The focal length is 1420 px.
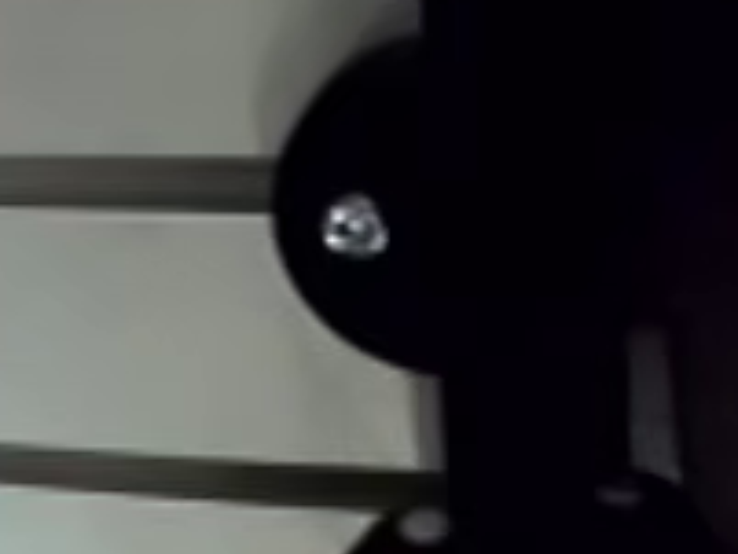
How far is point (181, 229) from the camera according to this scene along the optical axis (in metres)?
0.196

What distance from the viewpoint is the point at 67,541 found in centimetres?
22.9

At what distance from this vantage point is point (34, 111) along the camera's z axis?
19.1cm

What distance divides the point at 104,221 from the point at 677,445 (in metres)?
0.086

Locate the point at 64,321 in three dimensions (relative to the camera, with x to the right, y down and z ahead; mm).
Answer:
(-46, 7, 207)

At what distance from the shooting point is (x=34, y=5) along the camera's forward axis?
0.602 feet

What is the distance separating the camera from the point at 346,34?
0.178 meters

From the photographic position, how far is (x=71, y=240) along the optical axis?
20.0 cm

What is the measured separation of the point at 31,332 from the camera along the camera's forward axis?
209 millimetres

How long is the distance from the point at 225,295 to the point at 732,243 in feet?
0.233

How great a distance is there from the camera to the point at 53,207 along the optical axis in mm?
199

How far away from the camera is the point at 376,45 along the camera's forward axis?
17.7 cm

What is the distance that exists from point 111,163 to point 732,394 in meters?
0.091

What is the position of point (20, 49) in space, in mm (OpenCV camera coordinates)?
(-48, -30, 187)

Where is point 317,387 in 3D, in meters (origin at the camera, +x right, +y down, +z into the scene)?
(-0.007, 0.016, 0.204)
